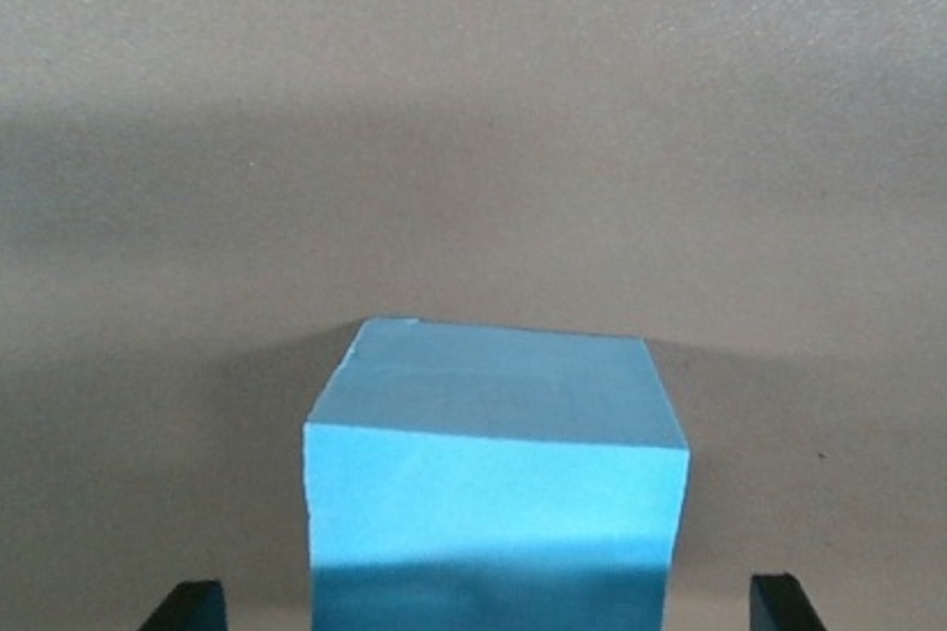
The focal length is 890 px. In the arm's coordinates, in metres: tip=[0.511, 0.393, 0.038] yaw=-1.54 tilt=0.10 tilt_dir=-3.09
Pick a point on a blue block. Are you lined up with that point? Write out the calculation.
Blue block: at (491, 544)
Spot straight below the gripper: (490, 595)
Error right in the picture ≈ 0.002 m
Error up in the picture ≈ 0.023 m
Picture right, in the arm's axes = (cos(yaw), sin(yaw)) = (cos(-1.54), sin(-1.54)) = (0.031, -1.000)
Picture up, in the arm's axes = (-sin(yaw), cos(yaw)) = (1.000, 0.031)
Move = error right · picture right + error up · picture up = 0.002 · (0.031, -1.000) + 0.023 · (1.000, 0.031) = (0.023, -0.001) m
Goal = tip + move = (0.511, 0.393) + (0.023, -0.001) = (0.534, 0.392) m
Length of the move = √(0.023² + (-0.001)²) = 0.023 m
Lined up (within 0.02 m)? 0.023 ≥ 0.02, so no
